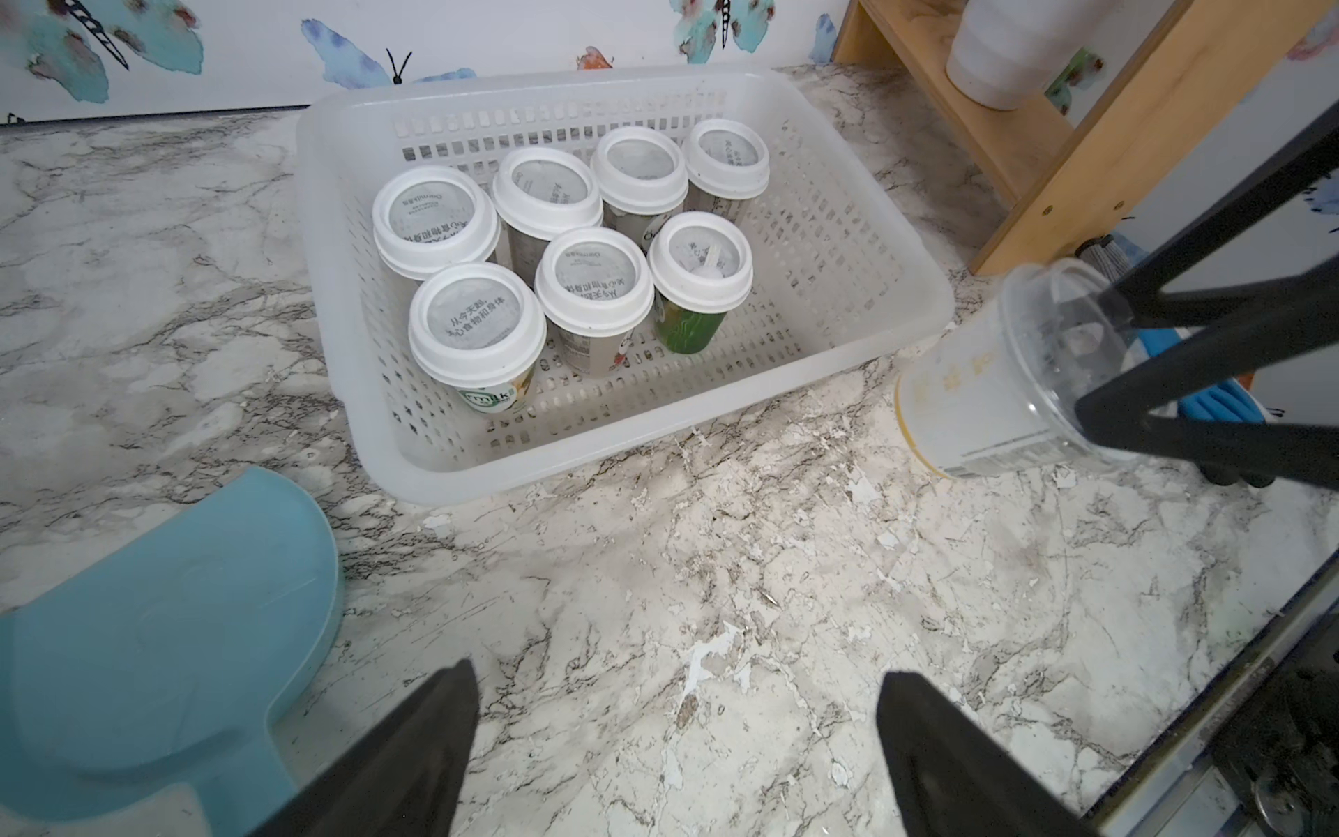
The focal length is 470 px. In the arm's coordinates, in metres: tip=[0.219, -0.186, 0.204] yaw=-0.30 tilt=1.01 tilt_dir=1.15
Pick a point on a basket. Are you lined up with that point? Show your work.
Basket: at (870, 245)
Where the gripper would land if it went straight down: (612, 708)
Error right in the picture ≈ 0.151 m
Error up in the picture ≈ 0.258 m
Picture right, in the arm's axes = (cos(yaw), sin(yaw)) = (cos(-0.30), sin(-0.30)) = (0.955, -0.296)
Picture up, in the arm's axes = (-sin(yaw), cos(yaw)) = (0.296, 0.955)
Move = error right × picture right + error up × picture up = 0.151 × (0.955, -0.296) + 0.258 × (0.296, 0.955) = (0.221, 0.202) m
Target = tip + move = (0.219, -0.186) + (0.221, 0.202) = (0.440, 0.016) m
Length of the move = √(0.221² + 0.202²) = 0.299 m
Lined up (within 0.02 m)? 0.299 ≥ 0.02, so no
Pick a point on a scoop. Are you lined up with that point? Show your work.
Scoop: at (159, 615)
Where the gripper would land if it went straight down: (612, 708)
Error right in the picture ≈ -0.236 m
Error up in the picture ≈ 0.038 m
Picture right, in the arm's axes = (cos(yaw), sin(yaw)) = (cos(-0.30), sin(-0.30)) = (0.955, -0.296)
Picture up, in the arm's axes = (-sin(yaw), cos(yaw)) = (0.296, 0.955)
Move = error right × picture right + error up × picture up = -0.236 × (0.955, -0.296) + 0.038 × (0.296, 0.955) = (-0.214, 0.106) m
Target = tip + move = (0.219, -0.186) + (-0.214, 0.106) = (0.005, -0.080) m
Length of the move = √((-0.214)² + 0.106²) = 0.239 m
Lined up (within 0.02 m)? 0.239 ≥ 0.02, so no
